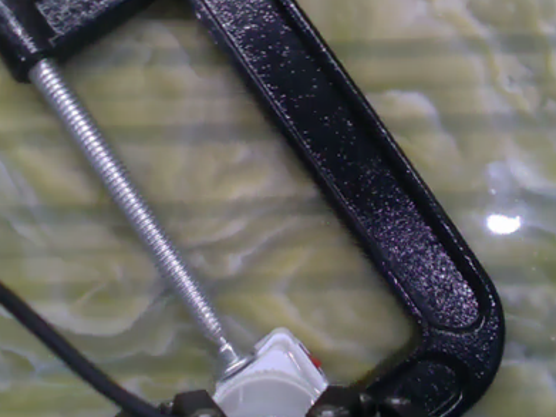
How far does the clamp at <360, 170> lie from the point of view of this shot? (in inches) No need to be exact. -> It's roughly 13 inches from the lens.
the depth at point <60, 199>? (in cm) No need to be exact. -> It's 33 centimeters away.
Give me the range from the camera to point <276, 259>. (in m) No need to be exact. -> Looks like 0.33 meters.
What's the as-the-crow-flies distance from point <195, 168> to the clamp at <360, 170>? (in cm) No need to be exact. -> Roughly 8 centimeters in a straight line.
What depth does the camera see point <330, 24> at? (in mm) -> The camera is 332 millimeters from point <330, 24>.
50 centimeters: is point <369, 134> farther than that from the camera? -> No
